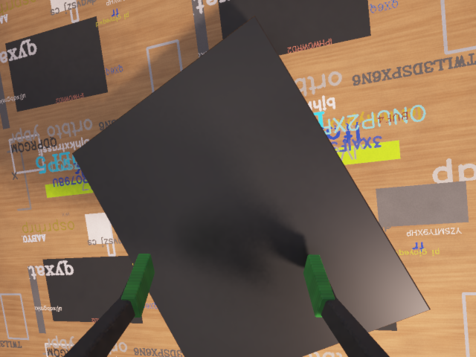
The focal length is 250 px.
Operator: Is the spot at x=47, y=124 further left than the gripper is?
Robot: Yes
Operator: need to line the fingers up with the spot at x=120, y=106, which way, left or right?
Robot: Left
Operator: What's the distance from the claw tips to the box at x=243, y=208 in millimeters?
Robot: Around 34 mm
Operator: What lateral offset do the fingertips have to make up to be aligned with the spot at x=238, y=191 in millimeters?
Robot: 5 mm right
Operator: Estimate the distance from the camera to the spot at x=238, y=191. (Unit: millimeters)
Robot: Around 160 mm
